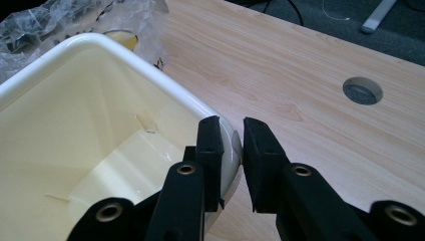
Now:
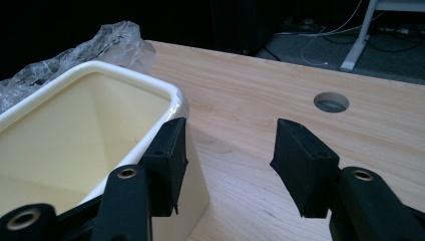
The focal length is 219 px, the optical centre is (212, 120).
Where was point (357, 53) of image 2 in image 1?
[385, 10]
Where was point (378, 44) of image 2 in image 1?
[410, 1]
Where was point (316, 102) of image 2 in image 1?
[344, 87]
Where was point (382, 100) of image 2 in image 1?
[421, 96]
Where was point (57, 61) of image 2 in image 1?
[46, 11]
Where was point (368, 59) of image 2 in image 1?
[395, 19]
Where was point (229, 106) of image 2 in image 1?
[246, 81]
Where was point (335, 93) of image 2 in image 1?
[368, 80]
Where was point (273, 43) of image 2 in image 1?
out of view
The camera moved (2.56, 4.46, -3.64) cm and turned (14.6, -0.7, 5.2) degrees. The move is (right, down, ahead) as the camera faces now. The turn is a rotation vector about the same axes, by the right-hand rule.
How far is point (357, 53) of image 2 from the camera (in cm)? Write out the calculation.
Match in image 1: (385, 10)
Lens distortion: small
Corrected for the turn = (385, 10) rotated by (-14.6, 0.7, -5.2) degrees = (365, 59)
Parallax in x = 365 - 357 = 8 px, too small to triangulate
Depth ≈ 143.3 cm
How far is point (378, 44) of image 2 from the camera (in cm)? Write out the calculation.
Match in image 1: (410, 1)
Lens distortion: small
Corrected for the turn = (410, 1) rotated by (-14.6, 0.7, -5.2) degrees = (386, 50)
Parallax in x = 386 - 378 = 8 px, too small to triangulate
Depth ≈ 150.4 cm
